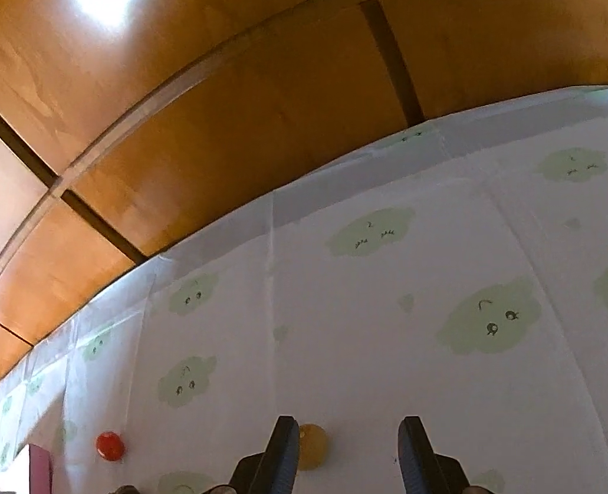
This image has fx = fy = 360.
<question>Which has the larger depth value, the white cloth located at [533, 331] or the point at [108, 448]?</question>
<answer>The point at [108, 448]</answer>
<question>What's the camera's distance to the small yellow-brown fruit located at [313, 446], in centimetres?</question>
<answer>Roughly 16.9 centimetres</answer>
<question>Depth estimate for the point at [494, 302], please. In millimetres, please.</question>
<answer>Roughly 192 millimetres</answer>
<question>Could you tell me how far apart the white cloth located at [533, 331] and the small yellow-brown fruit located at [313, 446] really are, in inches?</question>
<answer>Roughly 5.4 inches</answer>
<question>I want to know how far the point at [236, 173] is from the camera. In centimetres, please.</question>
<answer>Roughly 38.7 centimetres</answer>
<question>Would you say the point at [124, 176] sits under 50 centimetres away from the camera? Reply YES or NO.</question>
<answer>YES</answer>
